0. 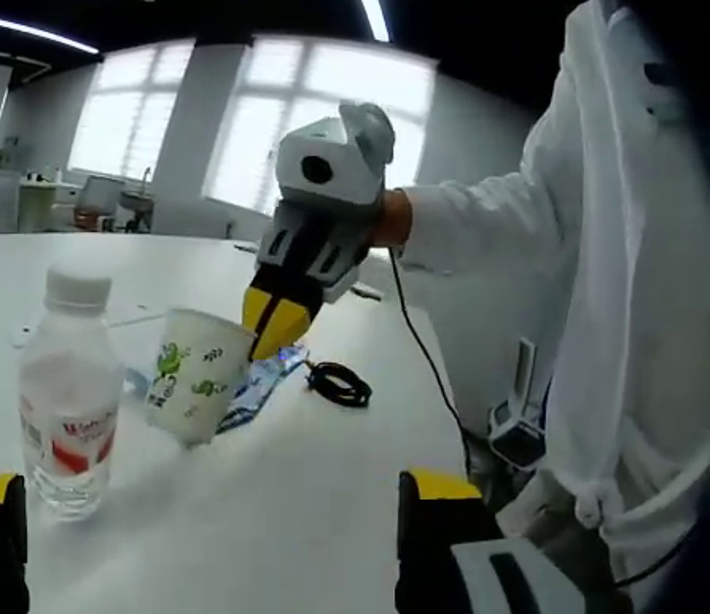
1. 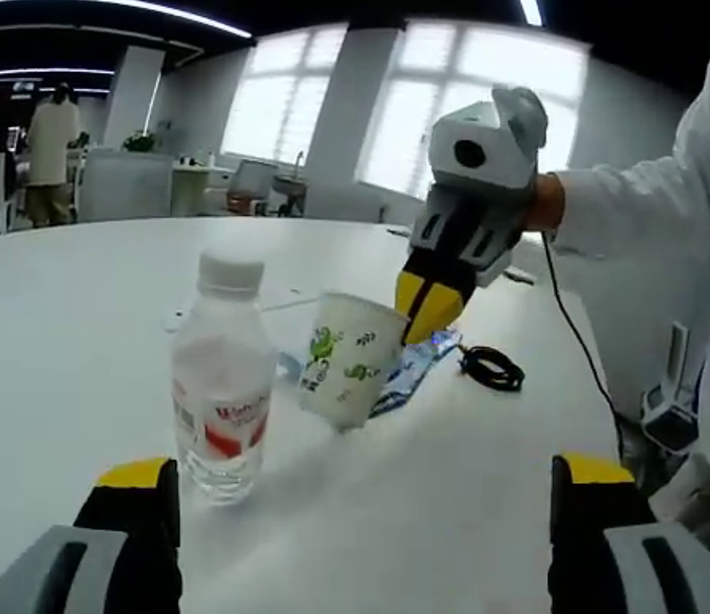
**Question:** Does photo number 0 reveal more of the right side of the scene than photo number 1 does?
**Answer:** Yes.

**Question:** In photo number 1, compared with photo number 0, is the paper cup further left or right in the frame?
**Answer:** Right.

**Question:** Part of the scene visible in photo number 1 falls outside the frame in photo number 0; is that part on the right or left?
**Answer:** Left.

